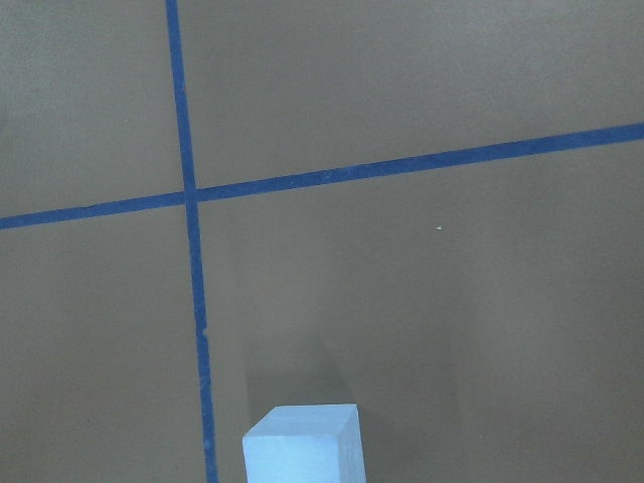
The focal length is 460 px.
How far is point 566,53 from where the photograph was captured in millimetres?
292

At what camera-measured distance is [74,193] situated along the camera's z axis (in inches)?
14.96

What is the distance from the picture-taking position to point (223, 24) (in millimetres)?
351

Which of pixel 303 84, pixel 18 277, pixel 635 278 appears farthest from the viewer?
pixel 18 277

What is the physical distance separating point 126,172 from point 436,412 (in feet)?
0.954

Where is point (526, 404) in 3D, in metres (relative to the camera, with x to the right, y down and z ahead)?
(0.128, 0.103, 0.290)

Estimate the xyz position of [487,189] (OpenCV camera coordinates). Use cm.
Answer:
(10.7, -3.2, 30.0)

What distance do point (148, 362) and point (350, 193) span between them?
20.3cm

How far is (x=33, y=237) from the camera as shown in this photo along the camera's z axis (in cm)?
38.9

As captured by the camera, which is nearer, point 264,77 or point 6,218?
point 264,77

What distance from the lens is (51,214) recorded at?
1.261 ft

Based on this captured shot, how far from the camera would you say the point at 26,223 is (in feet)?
1.279

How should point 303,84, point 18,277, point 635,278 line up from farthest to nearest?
point 18,277 → point 303,84 → point 635,278

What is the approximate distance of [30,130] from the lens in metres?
0.394

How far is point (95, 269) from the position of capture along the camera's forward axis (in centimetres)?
37.4

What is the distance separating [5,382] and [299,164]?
0.312 meters

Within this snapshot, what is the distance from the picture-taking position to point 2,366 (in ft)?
1.283

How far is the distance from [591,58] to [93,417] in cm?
44.3

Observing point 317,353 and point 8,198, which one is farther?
point 8,198

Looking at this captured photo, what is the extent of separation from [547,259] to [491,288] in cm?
3.8

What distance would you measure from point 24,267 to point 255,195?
216 mm

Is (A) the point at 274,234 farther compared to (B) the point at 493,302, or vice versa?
(A) the point at 274,234

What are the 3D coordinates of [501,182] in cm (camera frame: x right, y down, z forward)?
(11.5, -3.7, 29.8)
